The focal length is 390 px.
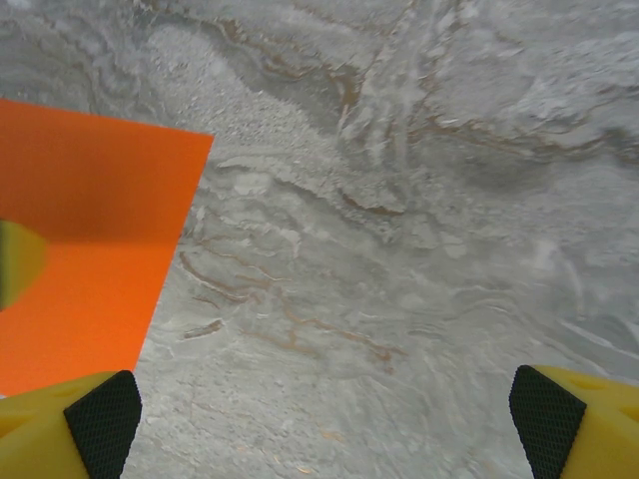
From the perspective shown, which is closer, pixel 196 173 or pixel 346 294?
pixel 346 294

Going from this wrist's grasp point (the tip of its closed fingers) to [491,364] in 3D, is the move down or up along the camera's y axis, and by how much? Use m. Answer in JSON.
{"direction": "down", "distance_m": 0.028}

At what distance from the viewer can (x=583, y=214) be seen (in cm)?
20.6

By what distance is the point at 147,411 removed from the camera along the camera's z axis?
219mm

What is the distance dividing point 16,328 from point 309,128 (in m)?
0.225

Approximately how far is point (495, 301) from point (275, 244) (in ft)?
0.411

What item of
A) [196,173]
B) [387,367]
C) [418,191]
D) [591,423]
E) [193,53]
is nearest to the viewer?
[591,423]

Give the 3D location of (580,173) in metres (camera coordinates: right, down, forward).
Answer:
(0.143, -0.037, 0.212)

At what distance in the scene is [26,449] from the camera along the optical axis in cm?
6.1

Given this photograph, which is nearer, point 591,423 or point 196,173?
point 591,423

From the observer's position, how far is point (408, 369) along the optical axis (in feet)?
0.663

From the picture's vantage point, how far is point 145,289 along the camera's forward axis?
0.237 metres

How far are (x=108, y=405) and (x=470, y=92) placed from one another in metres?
0.239

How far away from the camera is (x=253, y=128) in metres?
0.253

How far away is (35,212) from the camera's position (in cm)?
26.5

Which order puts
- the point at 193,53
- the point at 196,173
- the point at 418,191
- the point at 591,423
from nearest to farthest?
the point at 591,423, the point at 418,191, the point at 196,173, the point at 193,53

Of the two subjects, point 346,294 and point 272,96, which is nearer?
point 346,294

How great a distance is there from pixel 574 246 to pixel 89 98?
330mm

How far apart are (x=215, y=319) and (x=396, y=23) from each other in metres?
0.221

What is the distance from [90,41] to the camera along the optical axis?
295 mm

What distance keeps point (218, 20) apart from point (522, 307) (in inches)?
10.84

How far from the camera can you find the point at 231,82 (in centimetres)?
26.5

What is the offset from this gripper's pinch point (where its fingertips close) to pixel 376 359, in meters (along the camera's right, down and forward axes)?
(0.029, 0.028, 0.113)

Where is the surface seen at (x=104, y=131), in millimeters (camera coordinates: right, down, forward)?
(-152, -77, 272)

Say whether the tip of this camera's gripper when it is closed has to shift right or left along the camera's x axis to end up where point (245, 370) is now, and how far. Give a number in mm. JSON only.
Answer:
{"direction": "left", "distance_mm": 43}

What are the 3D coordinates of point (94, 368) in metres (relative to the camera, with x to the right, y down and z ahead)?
(-0.135, 0.077, 0.230)

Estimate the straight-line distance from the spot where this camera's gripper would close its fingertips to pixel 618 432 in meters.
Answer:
0.056
